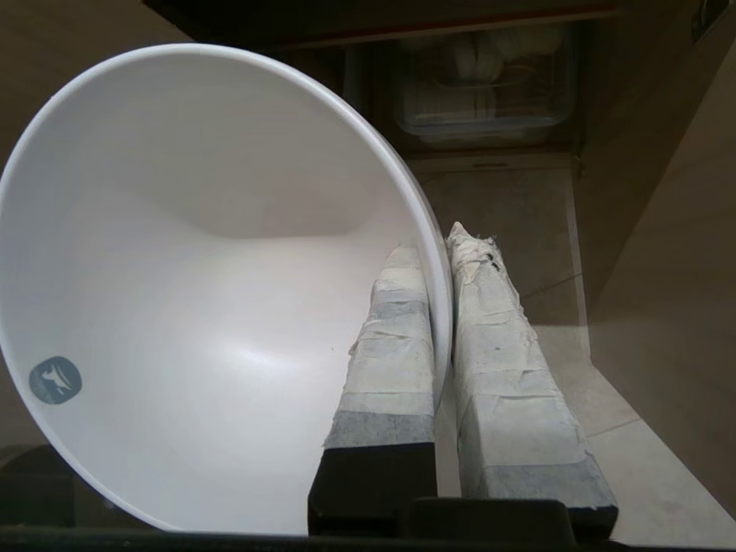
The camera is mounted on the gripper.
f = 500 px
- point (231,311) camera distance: 18.4 cm.
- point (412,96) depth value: 85.5 cm.
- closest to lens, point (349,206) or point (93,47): Point (349,206).
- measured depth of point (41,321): 14.8 cm.
